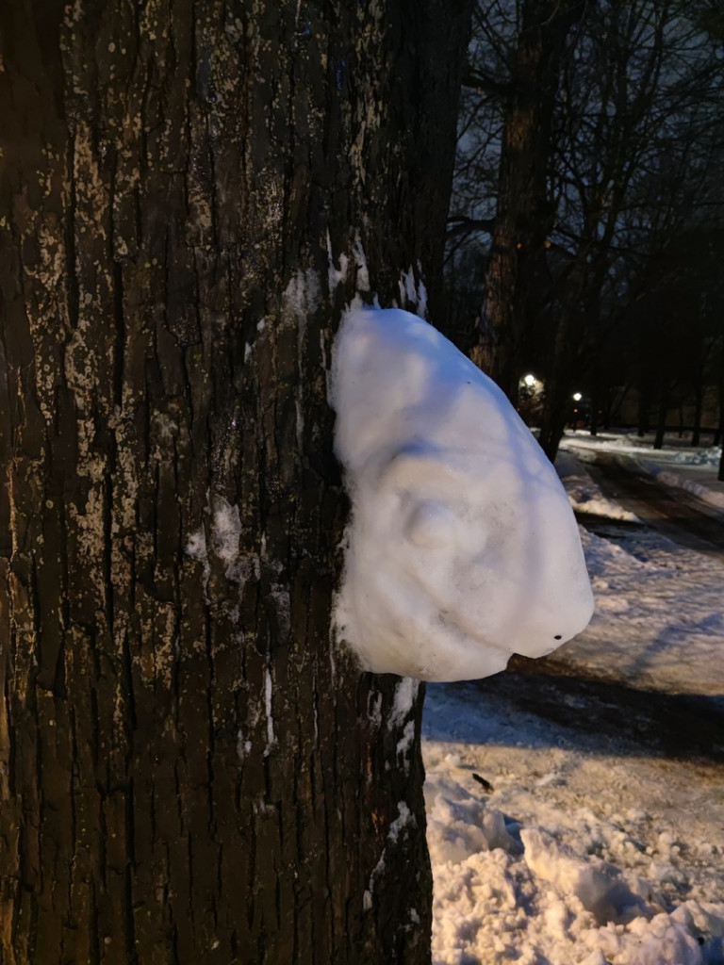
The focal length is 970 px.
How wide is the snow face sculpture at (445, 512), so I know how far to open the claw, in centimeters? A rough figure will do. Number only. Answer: 19
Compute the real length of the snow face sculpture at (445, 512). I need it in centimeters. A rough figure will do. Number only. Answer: 34
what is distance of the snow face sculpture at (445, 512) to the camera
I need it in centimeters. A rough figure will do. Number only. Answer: 86
